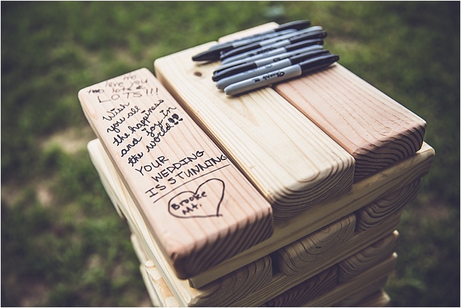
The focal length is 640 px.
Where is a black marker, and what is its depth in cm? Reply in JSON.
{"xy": [249, 40], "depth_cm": 72.1}
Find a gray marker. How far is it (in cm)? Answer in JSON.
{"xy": [281, 74], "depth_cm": 66.2}
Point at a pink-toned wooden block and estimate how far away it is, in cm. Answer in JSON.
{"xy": [356, 116], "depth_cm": 61.3}
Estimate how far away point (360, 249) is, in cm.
70.1
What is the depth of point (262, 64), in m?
0.68
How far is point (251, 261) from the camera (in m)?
0.59
